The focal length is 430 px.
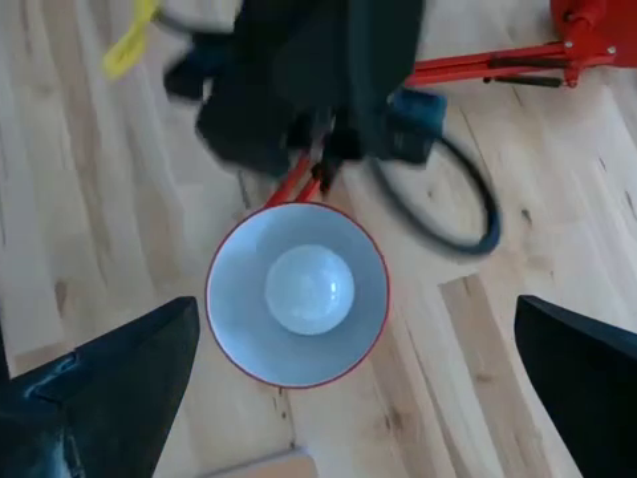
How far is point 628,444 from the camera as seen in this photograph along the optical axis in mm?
72

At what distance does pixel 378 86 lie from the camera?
7.07 inches

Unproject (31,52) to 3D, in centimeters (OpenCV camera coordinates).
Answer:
(-29.8, -19.3, 44.1)

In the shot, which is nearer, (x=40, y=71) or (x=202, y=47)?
(x=202, y=47)

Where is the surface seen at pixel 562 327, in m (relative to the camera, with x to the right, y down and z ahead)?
(0.050, 0.018, 0.087)

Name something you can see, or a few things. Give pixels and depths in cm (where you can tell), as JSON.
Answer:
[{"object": "black cable", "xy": [491, 221]}, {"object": "small white lightbulb", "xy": [309, 288], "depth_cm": 28.7}]

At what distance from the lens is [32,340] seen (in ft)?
1.281

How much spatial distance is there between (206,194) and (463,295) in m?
0.274

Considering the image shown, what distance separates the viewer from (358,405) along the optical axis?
1.316 ft

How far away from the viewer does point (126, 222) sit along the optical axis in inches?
16.36

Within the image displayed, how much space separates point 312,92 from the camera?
7.58 inches

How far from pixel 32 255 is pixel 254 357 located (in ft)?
0.888

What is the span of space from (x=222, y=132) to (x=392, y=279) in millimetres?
249

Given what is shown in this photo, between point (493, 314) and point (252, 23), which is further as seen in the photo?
point (493, 314)

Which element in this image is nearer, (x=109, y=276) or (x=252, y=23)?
(x=252, y=23)

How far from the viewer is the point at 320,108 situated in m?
0.202

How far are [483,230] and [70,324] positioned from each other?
411 millimetres

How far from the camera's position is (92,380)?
0.065 m
